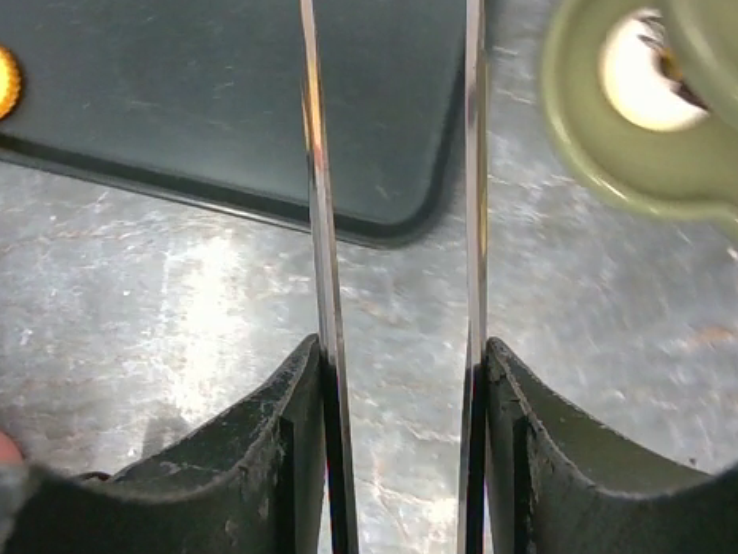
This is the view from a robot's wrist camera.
**Question:** What's the depth to the spot at 115,15, in inches?
**Answer:** 14.9 inches.

**Question:** What's the depth to the spot at 57,215, in inches?
**Answer:** 15.2 inches.

**Question:** What's the depth to the spot at 672,172, in inches?
**Answer:** 13.6 inches.

**Question:** What's the depth to the spot at 491,162, in inches?
**Answer:** 14.3 inches.

**Question:** What's the depth to the spot at 557,427, in inches?
**Answer:** 3.5 inches.

